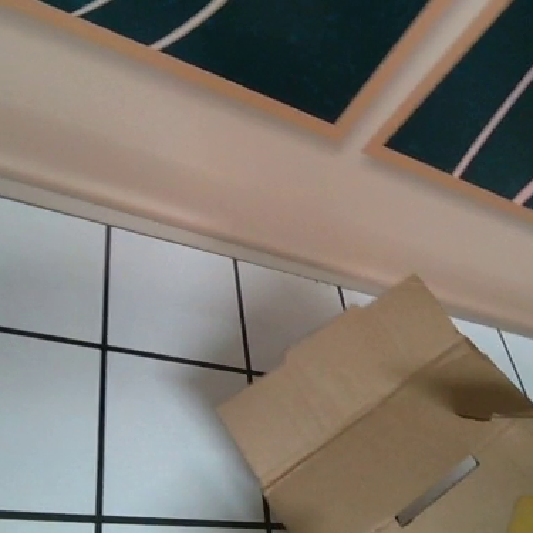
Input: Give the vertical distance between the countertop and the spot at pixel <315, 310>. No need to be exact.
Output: about 0 inches
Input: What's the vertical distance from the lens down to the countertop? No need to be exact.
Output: about 11 inches
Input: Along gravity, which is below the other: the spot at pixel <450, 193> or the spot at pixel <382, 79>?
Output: the spot at pixel <450, 193>
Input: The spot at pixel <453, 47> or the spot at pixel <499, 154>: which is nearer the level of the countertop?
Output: the spot at pixel <499, 154>
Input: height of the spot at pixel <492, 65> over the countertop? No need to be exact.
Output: about 8 inches
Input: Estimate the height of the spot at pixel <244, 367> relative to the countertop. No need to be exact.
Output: about 0 inches
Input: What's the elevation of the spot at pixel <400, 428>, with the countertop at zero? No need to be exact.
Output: about 3 inches
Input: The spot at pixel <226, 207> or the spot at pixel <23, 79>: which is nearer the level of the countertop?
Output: the spot at pixel <226, 207>
